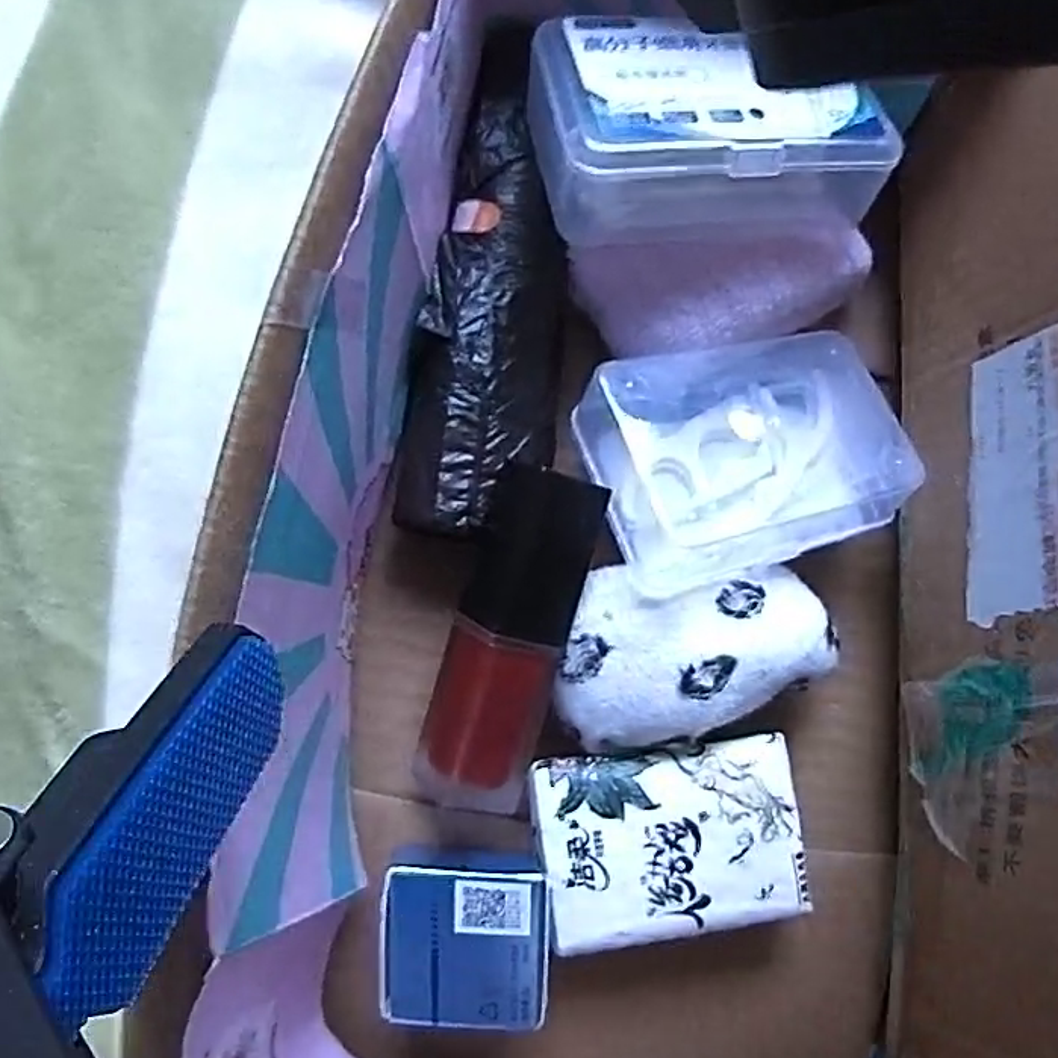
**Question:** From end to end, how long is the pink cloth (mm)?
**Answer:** roughly 83 mm

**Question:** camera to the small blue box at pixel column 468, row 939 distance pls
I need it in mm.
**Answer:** roughly 166 mm

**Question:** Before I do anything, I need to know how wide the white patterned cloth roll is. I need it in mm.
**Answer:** roughly 35 mm

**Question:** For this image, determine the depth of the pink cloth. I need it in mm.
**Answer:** roughly 245 mm

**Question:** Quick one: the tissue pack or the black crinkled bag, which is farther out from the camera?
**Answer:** the black crinkled bag

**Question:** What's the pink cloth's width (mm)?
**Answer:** roughly 30 mm

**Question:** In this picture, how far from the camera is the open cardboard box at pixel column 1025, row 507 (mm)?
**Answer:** roughly 207 mm

